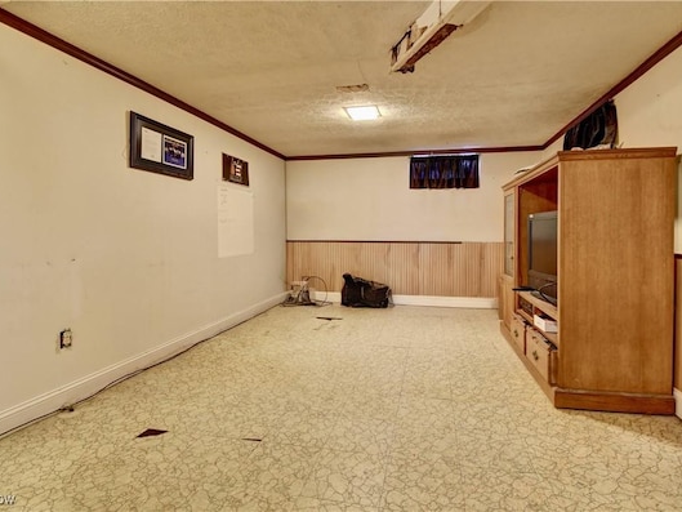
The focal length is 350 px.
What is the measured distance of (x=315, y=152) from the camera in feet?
17.7

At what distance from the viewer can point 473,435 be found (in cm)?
187

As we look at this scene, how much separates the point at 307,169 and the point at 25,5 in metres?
3.90

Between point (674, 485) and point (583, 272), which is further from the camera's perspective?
point (583, 272)

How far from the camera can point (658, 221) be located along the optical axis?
200cm

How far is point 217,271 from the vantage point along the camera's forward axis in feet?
12.8

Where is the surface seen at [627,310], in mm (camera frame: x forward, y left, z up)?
(2055, -1792, -338)

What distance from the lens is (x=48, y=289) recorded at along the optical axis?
227 centimetres

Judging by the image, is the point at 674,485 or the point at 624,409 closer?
the point at 674,485

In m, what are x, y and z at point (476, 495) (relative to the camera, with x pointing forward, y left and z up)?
(1.43, -0.58, -1.01)

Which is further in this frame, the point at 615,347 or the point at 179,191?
the point at 179,191

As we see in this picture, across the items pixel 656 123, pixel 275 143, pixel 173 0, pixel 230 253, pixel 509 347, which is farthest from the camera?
pixel 275 143

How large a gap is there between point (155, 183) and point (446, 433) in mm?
2942

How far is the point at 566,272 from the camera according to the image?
2.14 meters

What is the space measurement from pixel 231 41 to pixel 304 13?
59 centimetres

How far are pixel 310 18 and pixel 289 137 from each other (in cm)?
260

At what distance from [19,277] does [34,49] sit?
1.36 m

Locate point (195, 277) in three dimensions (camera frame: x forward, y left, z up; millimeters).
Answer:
(3569, 1445, -219)

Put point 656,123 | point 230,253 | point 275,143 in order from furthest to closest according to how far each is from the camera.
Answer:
point 275,143 > point 230,253 > point 656,123

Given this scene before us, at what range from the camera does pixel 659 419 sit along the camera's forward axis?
1959 millimetres

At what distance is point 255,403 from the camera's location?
91.1 inches

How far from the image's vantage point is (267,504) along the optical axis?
1435mm

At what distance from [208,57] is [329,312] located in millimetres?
3352
